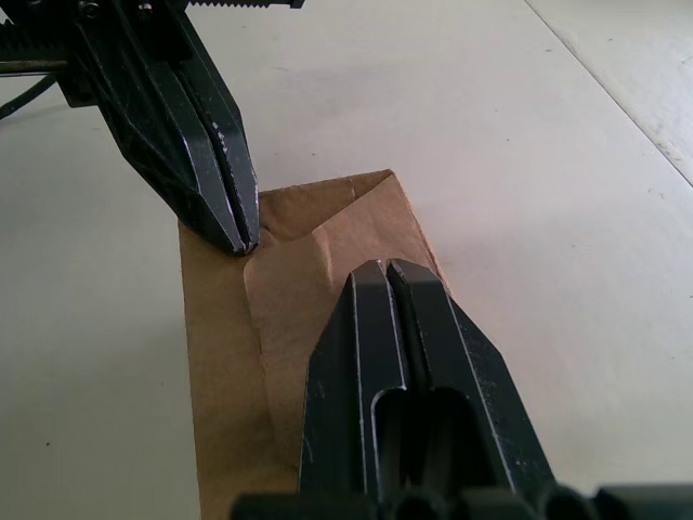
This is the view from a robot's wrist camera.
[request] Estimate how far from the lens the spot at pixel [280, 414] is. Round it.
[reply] 0.09 metres
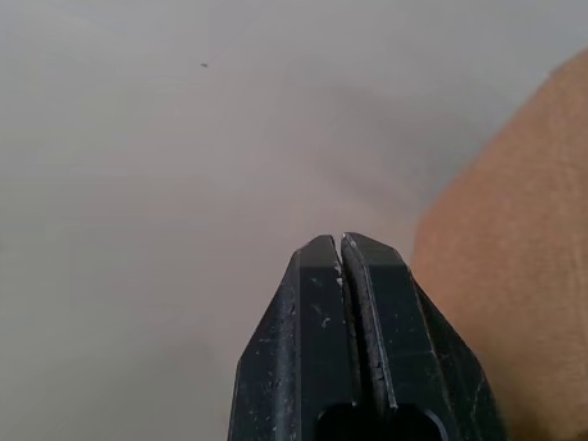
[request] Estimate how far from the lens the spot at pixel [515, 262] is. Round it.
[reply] 0.10 metres
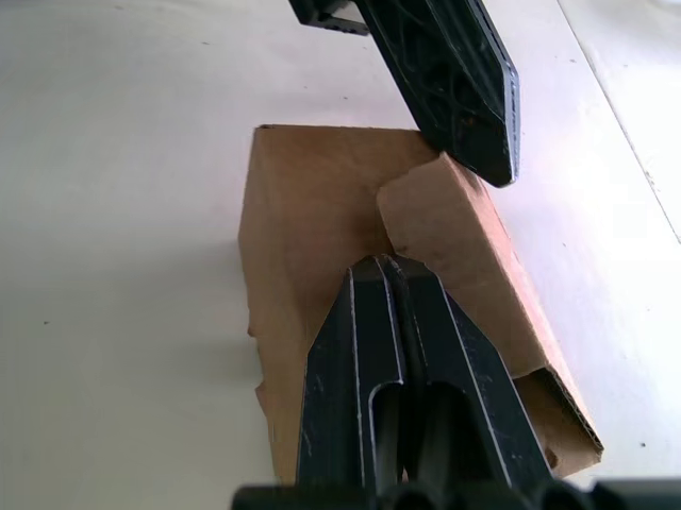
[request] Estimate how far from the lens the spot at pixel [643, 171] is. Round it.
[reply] 0.25 metres
